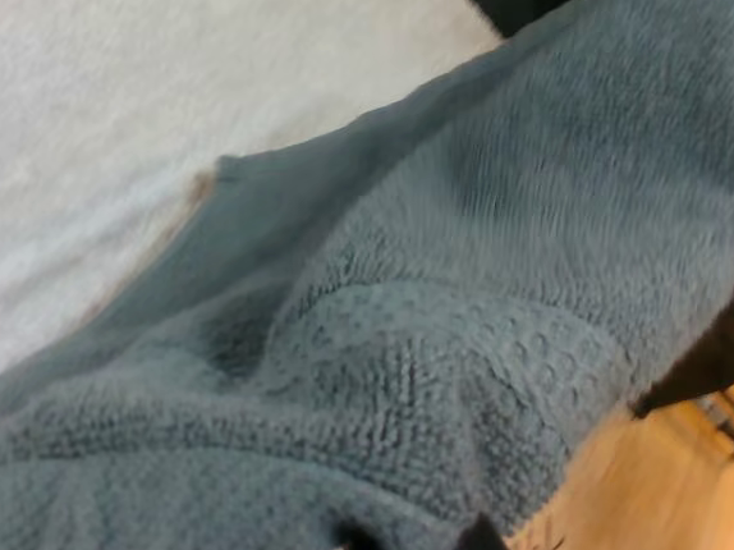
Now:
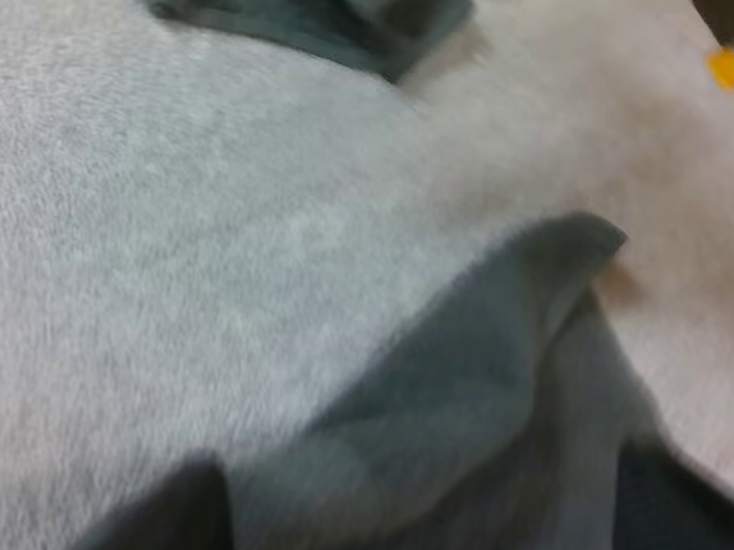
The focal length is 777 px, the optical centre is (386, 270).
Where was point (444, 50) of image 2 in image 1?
out of view
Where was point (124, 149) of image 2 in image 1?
out of view
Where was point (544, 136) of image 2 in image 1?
out of view
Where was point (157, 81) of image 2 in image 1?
out of view
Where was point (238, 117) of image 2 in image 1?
out of view
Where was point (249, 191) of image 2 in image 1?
out of view
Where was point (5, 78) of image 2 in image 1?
out of view
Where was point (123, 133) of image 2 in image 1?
out of view
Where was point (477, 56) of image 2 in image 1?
out of view
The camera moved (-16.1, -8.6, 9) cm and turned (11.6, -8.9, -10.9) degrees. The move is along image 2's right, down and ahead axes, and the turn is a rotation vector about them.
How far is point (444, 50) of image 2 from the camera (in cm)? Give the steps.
Match in image 1: out of view, so can't triangulate
Depth ≈ 37.2 cm
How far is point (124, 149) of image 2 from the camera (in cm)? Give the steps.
Match in image 1: out of view, so can't triangulate
Depth ≈ 26.5 cm
